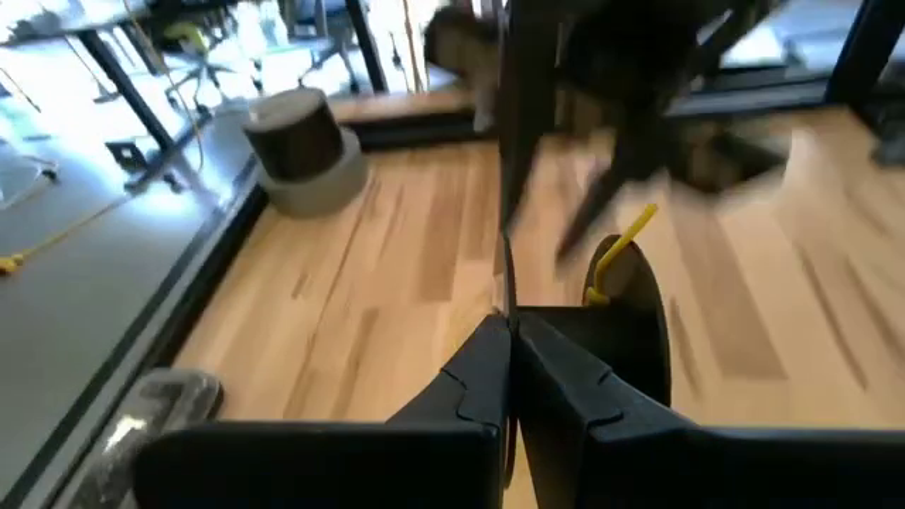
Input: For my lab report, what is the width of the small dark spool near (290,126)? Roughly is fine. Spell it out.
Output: ten centimetres
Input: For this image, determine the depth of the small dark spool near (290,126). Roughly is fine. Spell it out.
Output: fifty-three centimetres
